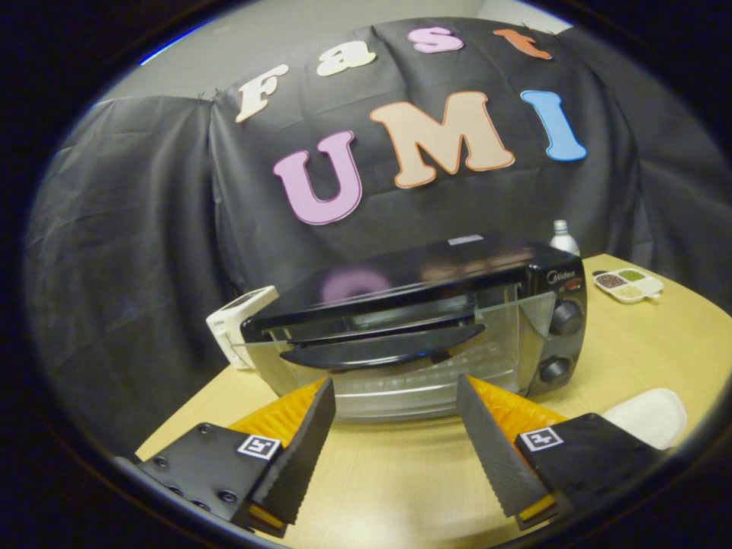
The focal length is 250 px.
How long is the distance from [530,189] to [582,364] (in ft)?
1.837

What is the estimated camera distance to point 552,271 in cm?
16.4

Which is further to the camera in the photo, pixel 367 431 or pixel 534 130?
pixel 534 130

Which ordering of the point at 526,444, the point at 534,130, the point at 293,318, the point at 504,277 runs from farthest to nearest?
the point at 534,130, the point at 293,318, the point at 504,277, the point at 526,444

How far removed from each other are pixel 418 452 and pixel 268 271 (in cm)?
81.0

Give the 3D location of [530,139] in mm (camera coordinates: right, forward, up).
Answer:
(452, 498, 462)

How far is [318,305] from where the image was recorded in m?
0.217

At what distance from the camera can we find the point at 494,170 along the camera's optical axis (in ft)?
1.859

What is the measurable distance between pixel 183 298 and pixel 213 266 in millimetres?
188

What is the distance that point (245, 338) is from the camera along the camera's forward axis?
234 mm

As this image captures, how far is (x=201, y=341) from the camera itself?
2.388 ft

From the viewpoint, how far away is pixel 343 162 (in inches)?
26.76

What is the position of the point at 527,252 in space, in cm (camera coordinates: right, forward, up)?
(15.5, 20.5, 2.6)

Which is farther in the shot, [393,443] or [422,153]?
[422,153]

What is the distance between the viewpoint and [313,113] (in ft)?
2.161

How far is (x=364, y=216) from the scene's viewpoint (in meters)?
0.715

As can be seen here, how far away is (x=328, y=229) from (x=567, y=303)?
690 millimetres

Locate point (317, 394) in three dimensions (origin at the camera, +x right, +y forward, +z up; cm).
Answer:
(-2.8, 12.0, -7.4)

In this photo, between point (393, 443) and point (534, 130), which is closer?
point (393, 443)

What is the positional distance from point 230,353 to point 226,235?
22.12 inches

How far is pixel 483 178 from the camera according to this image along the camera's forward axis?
0.585 meters

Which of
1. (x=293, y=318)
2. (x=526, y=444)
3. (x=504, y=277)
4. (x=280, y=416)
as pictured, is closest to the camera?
(x=526, y=444)

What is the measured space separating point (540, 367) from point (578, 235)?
2.089 ft
